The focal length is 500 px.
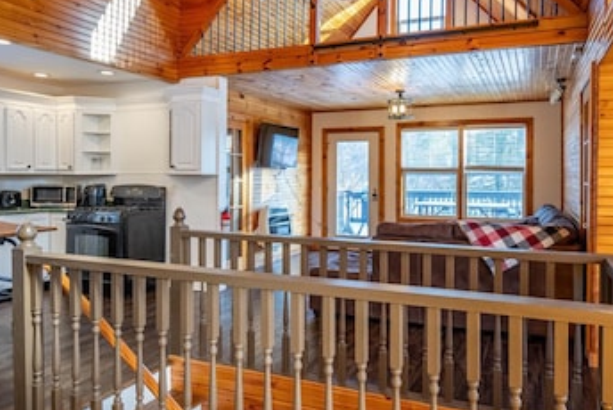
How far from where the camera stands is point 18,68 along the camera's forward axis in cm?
519

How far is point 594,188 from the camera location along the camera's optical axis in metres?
3.24

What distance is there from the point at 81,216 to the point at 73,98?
137 centimetres

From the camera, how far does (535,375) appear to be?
314 centimetres

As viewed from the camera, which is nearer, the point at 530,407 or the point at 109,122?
the point at 530,407

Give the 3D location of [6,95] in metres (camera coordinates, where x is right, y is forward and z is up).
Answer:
(-3.00, 5.23, 1.10)

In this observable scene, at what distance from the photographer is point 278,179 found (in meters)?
7.80

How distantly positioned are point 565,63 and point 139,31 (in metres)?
4.15

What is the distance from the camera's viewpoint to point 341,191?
27.9ft

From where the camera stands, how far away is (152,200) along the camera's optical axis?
569cm

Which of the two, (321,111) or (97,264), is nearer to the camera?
(97,264)

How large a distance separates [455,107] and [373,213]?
209 centimetres

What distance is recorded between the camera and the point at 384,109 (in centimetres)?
810

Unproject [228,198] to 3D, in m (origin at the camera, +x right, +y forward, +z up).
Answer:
(-1.01, 6.72, 0.08)

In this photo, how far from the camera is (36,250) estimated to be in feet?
7.41

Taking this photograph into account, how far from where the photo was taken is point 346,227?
848cm

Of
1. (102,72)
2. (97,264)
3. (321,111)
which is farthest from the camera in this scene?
(321,111)

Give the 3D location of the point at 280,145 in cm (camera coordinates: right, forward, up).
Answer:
(-36, 744, 87)

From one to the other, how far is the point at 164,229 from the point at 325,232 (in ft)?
11.5

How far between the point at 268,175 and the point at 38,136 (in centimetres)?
305

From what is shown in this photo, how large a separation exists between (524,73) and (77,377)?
5.05m

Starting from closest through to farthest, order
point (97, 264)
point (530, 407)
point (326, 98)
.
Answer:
point (97, 264) < point (530, 407) < point (326, 98)

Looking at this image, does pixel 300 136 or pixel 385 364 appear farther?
pixel 300 136
